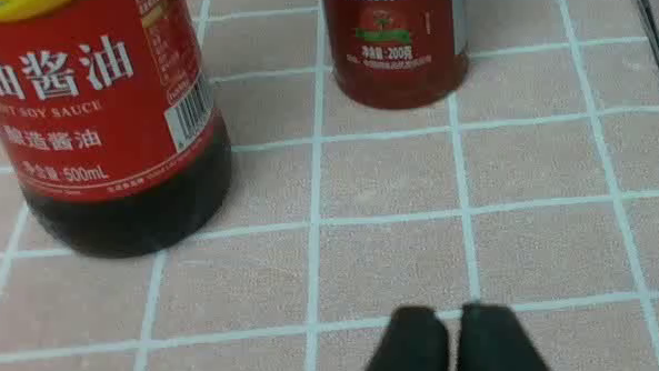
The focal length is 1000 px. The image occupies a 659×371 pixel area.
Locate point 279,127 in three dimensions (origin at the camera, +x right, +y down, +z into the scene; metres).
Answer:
(-0.017, -0.021, 0.354)

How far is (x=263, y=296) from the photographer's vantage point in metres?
0.301

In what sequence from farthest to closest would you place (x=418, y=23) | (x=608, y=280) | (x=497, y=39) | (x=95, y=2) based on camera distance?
(x=497, y=39) → (x=418, y=23) → (x=608, y=280) → (x=95, y=2)

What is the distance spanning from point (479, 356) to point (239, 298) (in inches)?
8.10

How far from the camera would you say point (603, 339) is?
27.1cm

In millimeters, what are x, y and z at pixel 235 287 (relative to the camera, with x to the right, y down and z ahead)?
(-28, 30, 304)

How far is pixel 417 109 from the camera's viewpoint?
13.79 inches

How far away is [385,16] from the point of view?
32.0 cm

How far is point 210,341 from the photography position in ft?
0.957

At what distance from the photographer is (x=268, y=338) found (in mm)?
289

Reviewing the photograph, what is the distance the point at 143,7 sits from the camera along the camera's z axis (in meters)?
0.263

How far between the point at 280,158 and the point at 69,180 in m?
0.078

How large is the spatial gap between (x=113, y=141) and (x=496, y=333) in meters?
0.192

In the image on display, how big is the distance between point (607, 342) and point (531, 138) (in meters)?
0.086

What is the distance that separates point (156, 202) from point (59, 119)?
4.3cm

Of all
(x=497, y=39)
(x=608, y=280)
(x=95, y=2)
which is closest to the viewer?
(x=95, y=2)

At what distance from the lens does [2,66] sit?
0.849ft

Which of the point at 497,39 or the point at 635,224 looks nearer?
the point at 635,224

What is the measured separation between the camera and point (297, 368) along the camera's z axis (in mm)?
281

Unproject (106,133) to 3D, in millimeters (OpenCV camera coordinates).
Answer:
(-60, -14, 277)

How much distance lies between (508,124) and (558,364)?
0.098 meters

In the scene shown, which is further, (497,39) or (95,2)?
(497,39)

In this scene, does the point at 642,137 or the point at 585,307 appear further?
the point at 642,137
